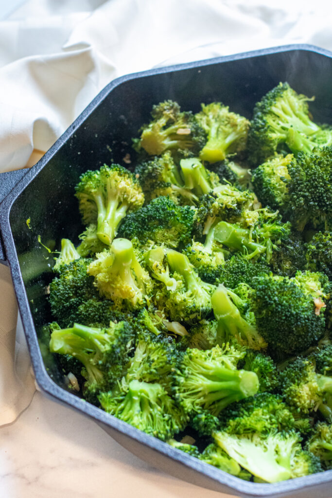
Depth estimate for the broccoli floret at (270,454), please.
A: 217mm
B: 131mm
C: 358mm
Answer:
C: 358mm
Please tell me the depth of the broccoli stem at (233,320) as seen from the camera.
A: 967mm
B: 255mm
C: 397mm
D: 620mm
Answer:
C: 397mm
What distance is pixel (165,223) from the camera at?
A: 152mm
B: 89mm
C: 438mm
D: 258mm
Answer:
C: 438mm
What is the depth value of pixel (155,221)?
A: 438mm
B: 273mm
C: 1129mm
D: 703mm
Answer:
A: 438mm
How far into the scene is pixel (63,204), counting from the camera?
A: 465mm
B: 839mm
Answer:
A: 465mm
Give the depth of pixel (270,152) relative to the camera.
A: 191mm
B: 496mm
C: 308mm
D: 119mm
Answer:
B: 496mm
